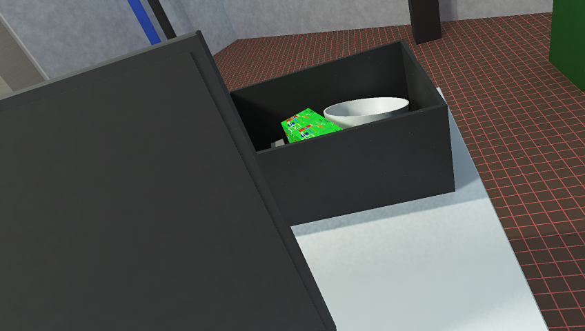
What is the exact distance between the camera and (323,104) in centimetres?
86.7

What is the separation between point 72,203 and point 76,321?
0.625 feet

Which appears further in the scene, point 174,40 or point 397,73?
point 397,73

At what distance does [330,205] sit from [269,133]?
322mm

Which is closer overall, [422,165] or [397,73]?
[422,165]

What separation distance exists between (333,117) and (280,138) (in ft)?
0.781

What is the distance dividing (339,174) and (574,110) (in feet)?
5.645

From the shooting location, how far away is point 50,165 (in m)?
0.285

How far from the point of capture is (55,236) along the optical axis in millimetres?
334

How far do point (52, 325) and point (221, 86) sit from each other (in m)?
0.379

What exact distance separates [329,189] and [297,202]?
6.2cm

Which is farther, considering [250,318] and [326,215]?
[326,215]

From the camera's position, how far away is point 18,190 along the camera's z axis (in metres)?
0.303

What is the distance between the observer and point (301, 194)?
0.647 m

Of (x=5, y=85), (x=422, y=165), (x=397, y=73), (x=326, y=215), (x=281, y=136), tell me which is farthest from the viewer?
(x=5, y=85)

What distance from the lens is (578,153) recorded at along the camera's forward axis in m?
1.555

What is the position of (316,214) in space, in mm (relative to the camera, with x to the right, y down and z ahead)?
(43, 89, 675)

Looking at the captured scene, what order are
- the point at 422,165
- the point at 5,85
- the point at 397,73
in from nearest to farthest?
the point at 422,165 < the point at 397,73 < the point at 5,85

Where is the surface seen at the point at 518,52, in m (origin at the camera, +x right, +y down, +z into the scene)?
(1.417, -0.712, 2.347)

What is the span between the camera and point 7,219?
1.064 ft

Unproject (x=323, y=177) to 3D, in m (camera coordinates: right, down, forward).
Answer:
(0.052, 0.020, 0.624)

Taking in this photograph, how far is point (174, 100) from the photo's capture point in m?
0.246

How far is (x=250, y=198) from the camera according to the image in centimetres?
29.5
